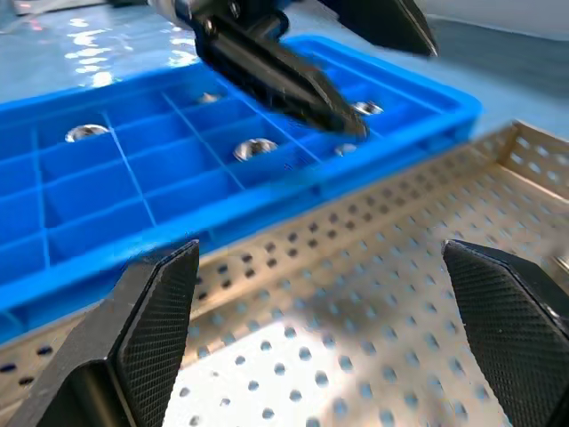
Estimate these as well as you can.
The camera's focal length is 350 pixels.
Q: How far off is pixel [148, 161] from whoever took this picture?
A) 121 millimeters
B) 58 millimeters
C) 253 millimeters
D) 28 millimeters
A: C)
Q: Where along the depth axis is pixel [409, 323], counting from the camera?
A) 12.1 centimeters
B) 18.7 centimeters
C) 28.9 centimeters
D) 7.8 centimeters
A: B)
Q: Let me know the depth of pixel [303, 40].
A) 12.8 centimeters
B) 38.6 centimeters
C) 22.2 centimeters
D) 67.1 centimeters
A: B)
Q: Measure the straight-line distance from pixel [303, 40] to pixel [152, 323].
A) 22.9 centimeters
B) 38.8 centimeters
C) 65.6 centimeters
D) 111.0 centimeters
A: B)
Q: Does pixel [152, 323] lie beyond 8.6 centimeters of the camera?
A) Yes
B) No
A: B)
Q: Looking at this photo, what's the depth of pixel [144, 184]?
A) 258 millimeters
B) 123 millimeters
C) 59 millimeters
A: A)
